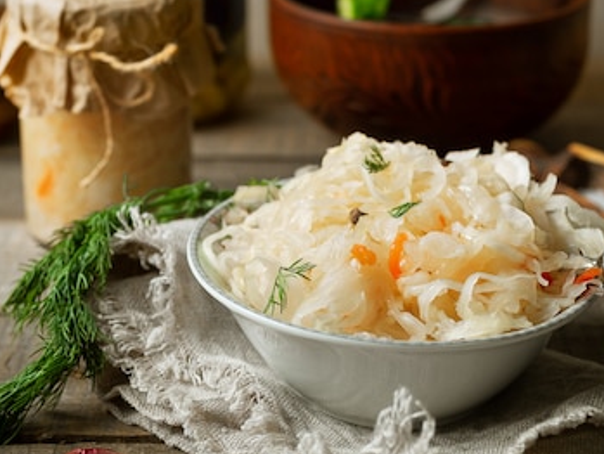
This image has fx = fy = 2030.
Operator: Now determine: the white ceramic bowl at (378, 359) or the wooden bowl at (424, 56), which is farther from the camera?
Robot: Of the white ceramic bowl at (378, 359) and the wooden bowl at (424, 56), the more distant from the viewpoint is the wooden bowl.
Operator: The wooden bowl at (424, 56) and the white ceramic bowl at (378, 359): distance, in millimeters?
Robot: The distance separating the wooden bowl at (424, 56) and the white ceramic bowl at (378, 359) is roughly 273 millimeters.
